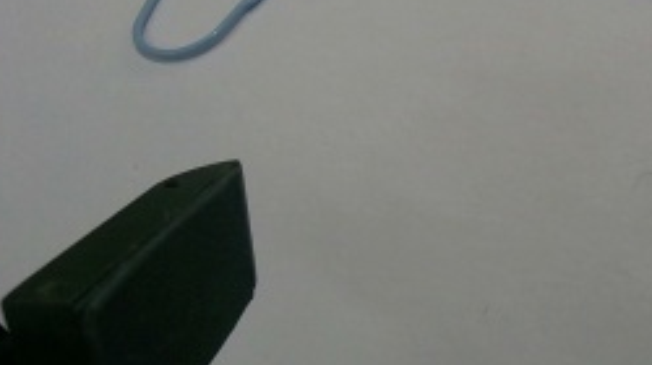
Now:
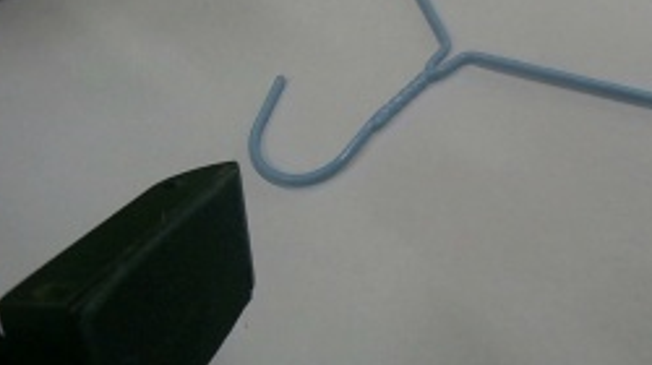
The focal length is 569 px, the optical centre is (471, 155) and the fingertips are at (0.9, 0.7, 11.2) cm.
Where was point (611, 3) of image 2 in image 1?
out of view
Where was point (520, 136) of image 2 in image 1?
out of view
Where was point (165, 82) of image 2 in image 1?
[52, 0]
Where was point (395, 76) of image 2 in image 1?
out of view
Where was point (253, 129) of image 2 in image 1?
[136, 24]
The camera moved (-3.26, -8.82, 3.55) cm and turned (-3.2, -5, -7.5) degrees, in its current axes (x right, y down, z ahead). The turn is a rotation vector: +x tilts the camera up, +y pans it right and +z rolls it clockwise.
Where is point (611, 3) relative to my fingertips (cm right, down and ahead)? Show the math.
Match in image 1: out of view, so can't triangulate
Estimated depth: about 27.2 cm
Right of the camera = (x - centre x) * depth / focal length = (611 - 471) * 27.2 / 569 = 6.7 cm
Down from the camera = (y - centre y) * depth / focal length = (3 - 155) * 27.2 / 569 = -7.3 cm
From the fingertips = (right, down, depth) - fingertips = (6.7, -7.3, 27.2) - (0.9, 0.7, 11.2) = (5.8, -8.0, 16.0) cm
If I closed now, would that point be between the fingertips? no
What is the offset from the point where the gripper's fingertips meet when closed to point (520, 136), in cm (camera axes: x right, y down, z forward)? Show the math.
Match in image 1: out of view, so can't triangulate
Estimated depth: about 23.9 cm
Right of the camera = (x - centre x) * depth / focal length = (520 - 471) * 23.9 / 569 = 2.1 cm
Down from the camera = (y - centre y) * depth / focal length = (136 - 155) * 23.9 / 569 = -0.8 cm
From the fingertips = (right, down, depth) - fingertips = (2.1, -0.8, 23.9) - (0.9, 0.7, 11.2) = (1.2, -1.5, 12.7) cm
If I closed now, would that point be between the fingertips? no
